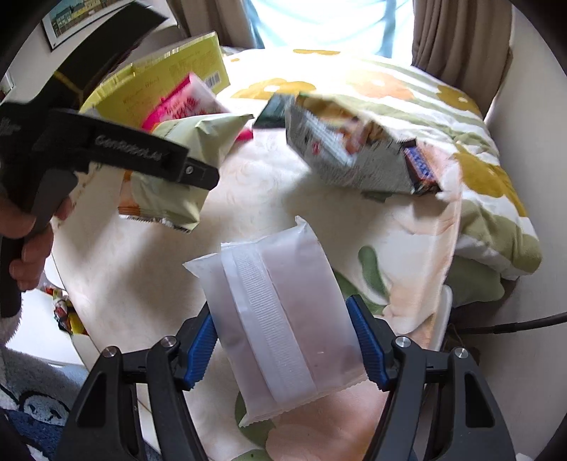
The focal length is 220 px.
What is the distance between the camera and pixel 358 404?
114 mm

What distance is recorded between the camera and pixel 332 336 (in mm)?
92

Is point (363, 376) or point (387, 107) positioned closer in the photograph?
point (363, 376)

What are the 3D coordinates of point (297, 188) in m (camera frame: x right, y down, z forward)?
(0.013, -0.050, 0.198)

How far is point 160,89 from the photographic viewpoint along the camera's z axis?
196mm

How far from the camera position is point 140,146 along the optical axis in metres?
0.096

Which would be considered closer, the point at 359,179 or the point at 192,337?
the point at 192,337

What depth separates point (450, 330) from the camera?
0.427m

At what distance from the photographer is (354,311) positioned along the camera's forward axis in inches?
3.79

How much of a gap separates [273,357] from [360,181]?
15.5 centimetres

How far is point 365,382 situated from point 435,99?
3.024ft

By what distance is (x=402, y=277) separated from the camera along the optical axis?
15.0cm

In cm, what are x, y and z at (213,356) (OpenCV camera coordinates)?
(-5.3, 8.6, 14.2)

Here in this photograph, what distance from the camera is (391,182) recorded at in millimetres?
178

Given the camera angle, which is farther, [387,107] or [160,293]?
[387,107]

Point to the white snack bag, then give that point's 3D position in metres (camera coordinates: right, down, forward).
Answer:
(280, 319), at (-0.001, 0.035, 0.094)

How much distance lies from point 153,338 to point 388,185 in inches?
9.82

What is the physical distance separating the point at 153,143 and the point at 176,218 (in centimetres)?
6.4
